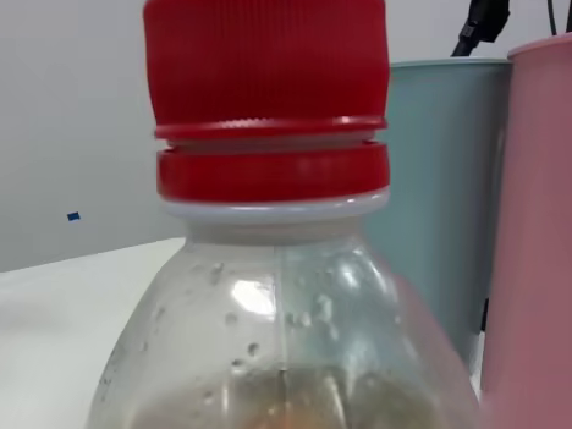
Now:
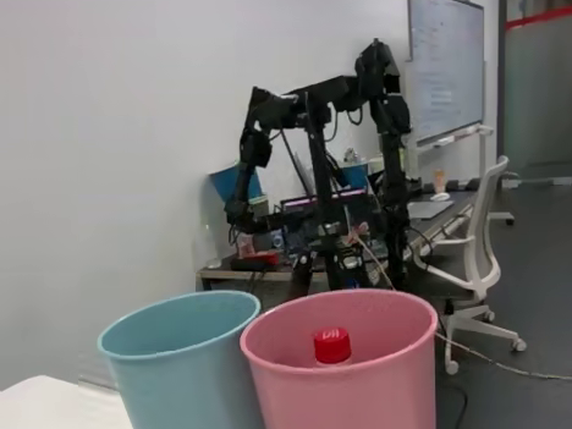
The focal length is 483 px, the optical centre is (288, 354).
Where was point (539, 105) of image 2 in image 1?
out of view
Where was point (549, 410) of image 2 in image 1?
out of view
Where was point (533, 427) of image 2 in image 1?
out of view
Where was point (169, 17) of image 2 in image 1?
out of view
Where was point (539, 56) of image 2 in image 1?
out of view
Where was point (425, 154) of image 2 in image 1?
out of view
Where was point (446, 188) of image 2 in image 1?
out of view
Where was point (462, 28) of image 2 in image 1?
out of view
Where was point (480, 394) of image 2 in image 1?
out of view
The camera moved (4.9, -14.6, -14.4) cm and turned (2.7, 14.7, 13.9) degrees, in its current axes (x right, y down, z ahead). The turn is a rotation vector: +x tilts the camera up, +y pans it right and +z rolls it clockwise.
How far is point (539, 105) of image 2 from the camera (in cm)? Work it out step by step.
In image 1: out of view, so can't triangulate
Depth by eye ≈ 573.3 cm
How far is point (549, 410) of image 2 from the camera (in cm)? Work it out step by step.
In image 1: out of view, so can't triangulate
Depth by eye ≈ 194.8 cm
